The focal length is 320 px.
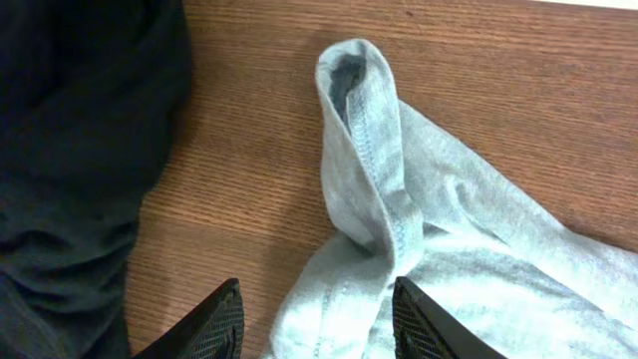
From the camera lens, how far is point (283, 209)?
16.9cm

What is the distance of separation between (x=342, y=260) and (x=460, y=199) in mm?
64

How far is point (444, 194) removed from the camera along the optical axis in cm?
15.5

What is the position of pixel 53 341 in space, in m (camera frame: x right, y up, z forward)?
(-0.119, -0.072, 0.144)

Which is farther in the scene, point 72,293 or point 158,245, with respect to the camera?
point 158,245

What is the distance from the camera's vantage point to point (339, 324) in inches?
5.38

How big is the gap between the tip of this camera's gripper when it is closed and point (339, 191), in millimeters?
63

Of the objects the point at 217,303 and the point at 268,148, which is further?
the point at 268,148

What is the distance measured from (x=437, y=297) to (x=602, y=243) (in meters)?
0.08

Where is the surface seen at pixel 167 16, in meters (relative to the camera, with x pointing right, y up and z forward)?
(-0.082, 0.088, 0.173)

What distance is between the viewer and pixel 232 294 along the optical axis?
0.09 m

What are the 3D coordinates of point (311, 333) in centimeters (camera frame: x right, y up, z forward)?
(-0.4, -6.7, 14.0)

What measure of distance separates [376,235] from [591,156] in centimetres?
11.5

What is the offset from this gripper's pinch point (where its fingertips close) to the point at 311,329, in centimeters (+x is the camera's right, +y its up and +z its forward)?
(-0.3, -3.1, 4.4)

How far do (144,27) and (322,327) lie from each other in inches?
6.68

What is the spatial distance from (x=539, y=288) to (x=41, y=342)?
0.23m

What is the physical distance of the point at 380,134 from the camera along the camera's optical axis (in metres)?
0.15

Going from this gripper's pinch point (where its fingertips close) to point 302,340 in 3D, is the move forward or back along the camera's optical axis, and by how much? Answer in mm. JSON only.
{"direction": "forward", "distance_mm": 47}

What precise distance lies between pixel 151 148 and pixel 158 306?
83 mm

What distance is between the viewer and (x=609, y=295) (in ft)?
0.47

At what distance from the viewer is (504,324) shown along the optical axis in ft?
0.49

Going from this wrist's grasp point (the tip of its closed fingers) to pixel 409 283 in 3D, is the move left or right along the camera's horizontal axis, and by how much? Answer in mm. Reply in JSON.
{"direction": "right", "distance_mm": 25}

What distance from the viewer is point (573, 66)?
0.16m

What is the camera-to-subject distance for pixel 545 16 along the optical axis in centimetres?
16.7

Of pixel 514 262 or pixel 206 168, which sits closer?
pixel 514 262
